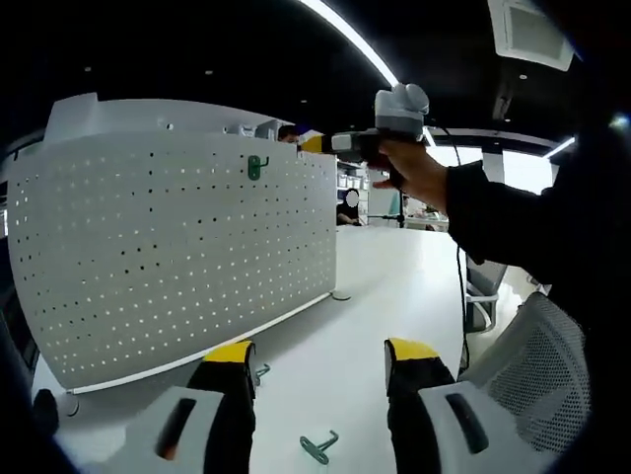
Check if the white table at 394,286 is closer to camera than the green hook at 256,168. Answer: No.
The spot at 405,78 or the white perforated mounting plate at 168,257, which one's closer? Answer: The white perforated mounting plate at 168,257.
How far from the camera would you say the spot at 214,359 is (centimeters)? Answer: 7.9 centimeters.
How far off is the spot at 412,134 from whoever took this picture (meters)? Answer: 0.227 meters.
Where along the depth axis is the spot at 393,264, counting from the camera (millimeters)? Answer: 821 millimeters.
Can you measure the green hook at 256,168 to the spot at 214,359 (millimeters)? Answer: 326 millimeters.
